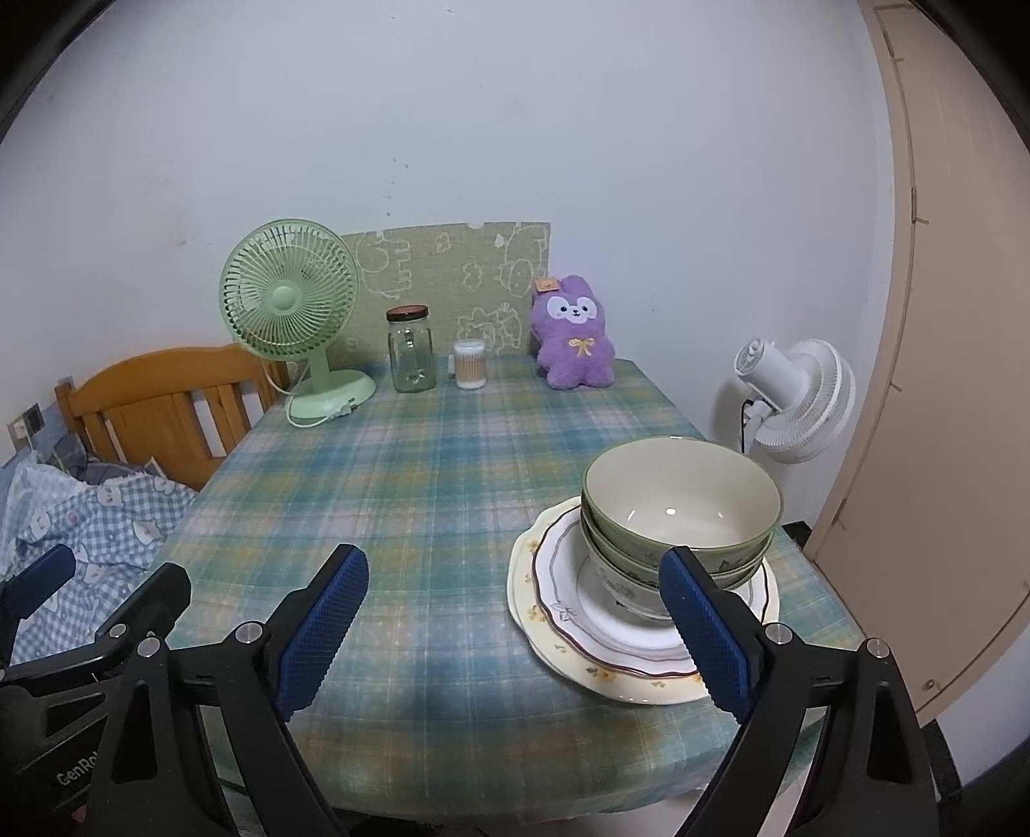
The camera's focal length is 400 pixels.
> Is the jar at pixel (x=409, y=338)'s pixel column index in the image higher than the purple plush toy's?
no
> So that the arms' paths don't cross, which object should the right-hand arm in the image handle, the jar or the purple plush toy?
the purple plush toy
